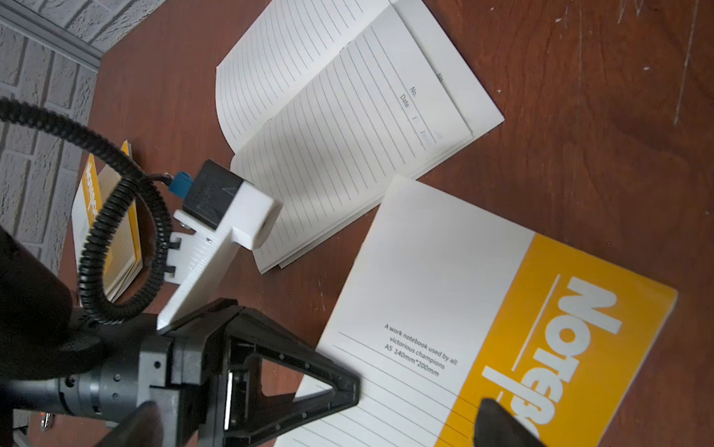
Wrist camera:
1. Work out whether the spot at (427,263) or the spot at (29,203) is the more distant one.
The spot at (29,203) is more distant.
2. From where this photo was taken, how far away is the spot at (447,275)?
It's 20.8 centimetres away.
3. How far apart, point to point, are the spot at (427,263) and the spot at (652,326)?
Roughly 10.5 centimetres in a straight line.
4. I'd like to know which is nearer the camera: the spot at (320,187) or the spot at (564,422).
The nearer one is the spot at (564,422).
